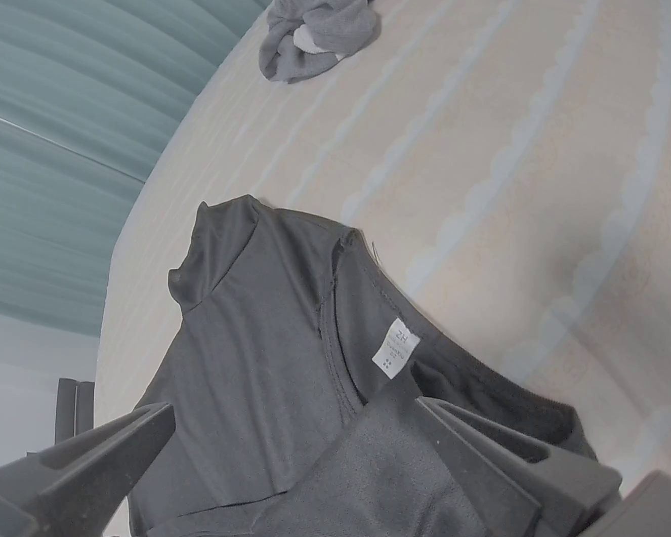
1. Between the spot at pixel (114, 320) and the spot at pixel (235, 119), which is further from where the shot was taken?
The spot at pixel (114, 320) is the more distant one.
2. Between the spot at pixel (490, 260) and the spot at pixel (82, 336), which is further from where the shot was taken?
The spot at pixel (82, 336) is the more distant one.
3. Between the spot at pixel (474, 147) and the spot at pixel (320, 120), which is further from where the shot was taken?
The spot at pixel (320, 120) is the more distant one.
